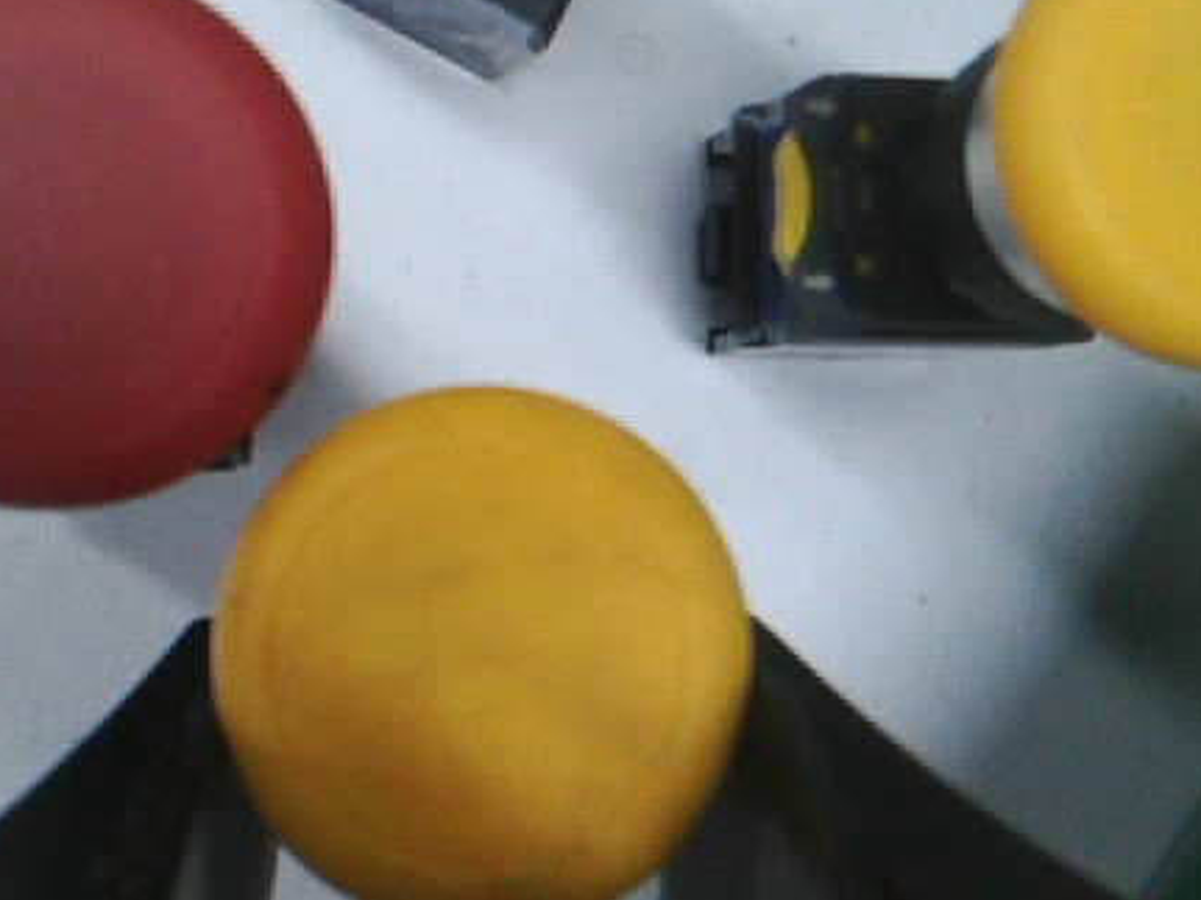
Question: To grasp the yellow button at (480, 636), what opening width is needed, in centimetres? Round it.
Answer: ~4 centimetres.

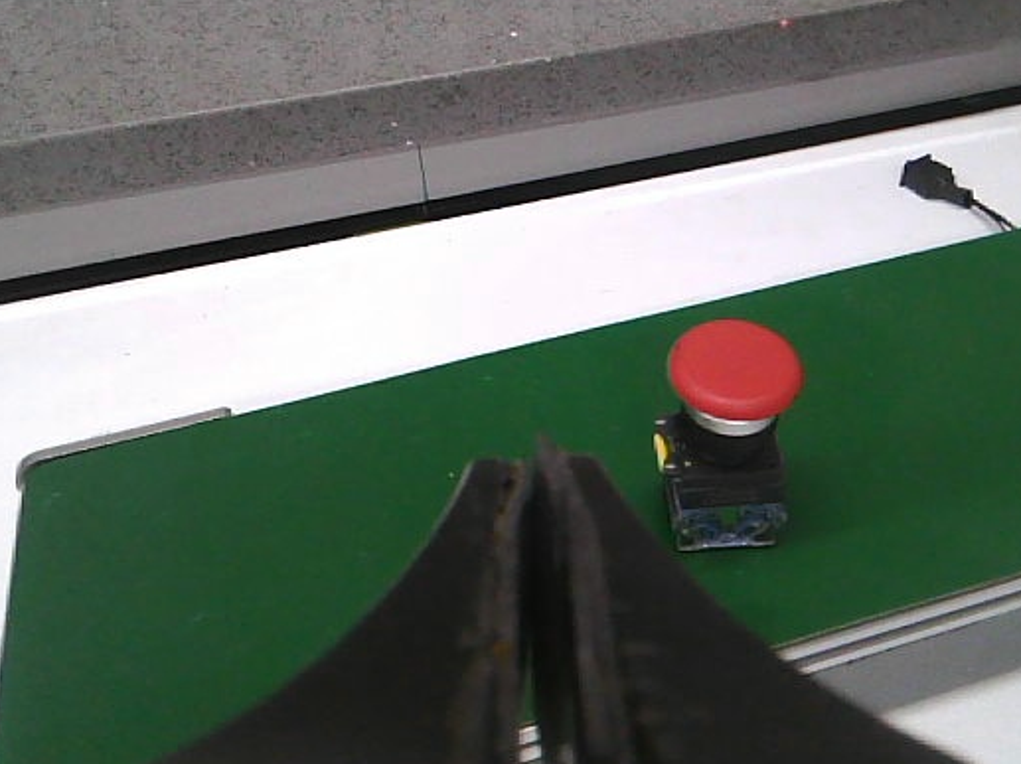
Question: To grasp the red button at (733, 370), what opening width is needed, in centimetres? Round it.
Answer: ~4 centimetres.

